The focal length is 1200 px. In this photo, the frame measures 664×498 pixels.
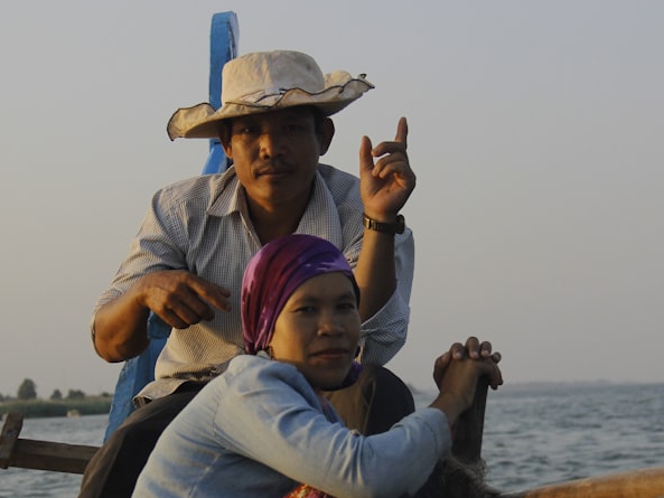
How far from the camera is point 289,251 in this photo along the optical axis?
2.39 m

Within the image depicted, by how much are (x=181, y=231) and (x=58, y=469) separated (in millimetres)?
1457

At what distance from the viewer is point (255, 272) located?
7.95ft

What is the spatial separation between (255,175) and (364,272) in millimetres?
444

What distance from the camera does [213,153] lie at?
186 inches

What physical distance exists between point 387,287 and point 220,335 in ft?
1.69

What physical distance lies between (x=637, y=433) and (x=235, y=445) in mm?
23844

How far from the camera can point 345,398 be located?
112 inches

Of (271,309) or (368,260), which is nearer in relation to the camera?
(271,309)

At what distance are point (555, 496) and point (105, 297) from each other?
140 cm

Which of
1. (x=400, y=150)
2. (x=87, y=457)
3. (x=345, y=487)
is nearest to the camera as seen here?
(x=345, y=487)

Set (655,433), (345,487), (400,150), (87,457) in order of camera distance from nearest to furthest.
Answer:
(345,487)
(400,150)
(87,457)
(655,433)

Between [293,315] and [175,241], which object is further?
[175,241]

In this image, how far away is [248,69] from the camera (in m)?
3.19

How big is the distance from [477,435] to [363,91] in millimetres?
1066

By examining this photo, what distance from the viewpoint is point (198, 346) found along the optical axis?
327cm

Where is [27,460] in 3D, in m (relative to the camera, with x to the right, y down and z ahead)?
(-1.15, 0.80, 4.52)

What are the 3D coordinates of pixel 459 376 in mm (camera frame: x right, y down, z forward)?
(272, 272, 2553)

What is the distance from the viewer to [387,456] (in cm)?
207

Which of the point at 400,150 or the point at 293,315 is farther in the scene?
the point at 400,150

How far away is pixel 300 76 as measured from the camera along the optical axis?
320 cm

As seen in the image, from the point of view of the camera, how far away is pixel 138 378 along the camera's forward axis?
4256 millimetres

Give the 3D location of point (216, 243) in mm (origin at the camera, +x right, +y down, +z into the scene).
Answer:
(-321, -15, 3355)
